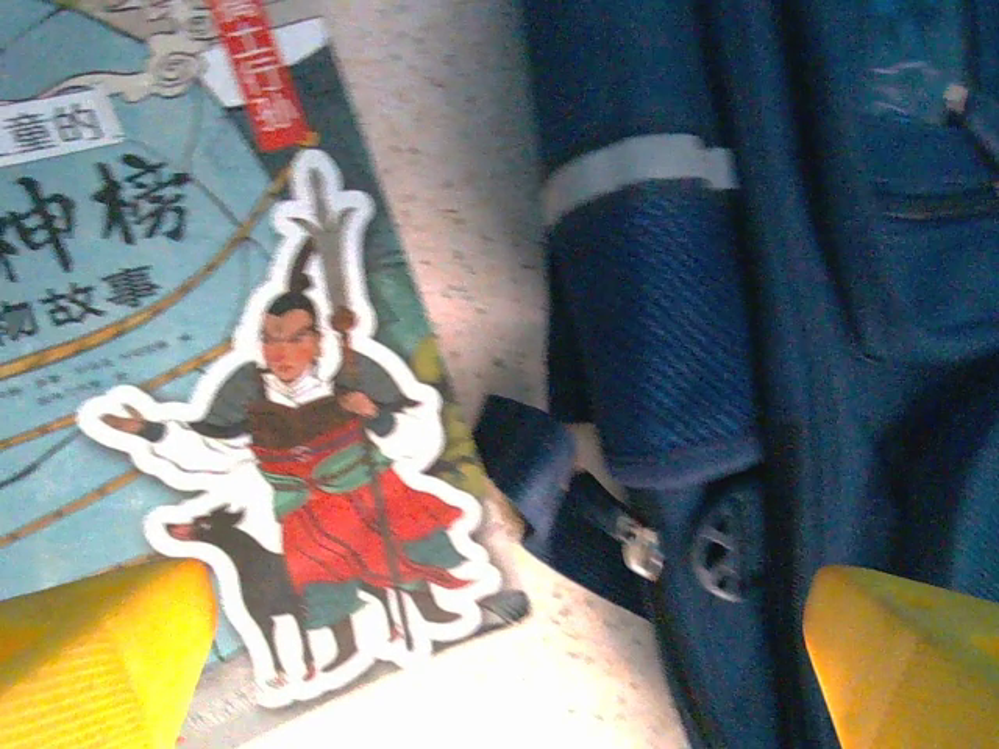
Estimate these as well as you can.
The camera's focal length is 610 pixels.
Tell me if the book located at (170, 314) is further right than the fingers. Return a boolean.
false

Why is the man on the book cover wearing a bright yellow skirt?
The man's skirt is actually red, not yellow.

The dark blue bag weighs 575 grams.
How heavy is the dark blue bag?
The dark blue bag weighs 575 grams.

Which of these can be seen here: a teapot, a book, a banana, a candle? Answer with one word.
Book

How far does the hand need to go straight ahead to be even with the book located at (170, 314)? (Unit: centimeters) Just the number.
7.3

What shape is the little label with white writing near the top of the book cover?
A long, narrow rectangle

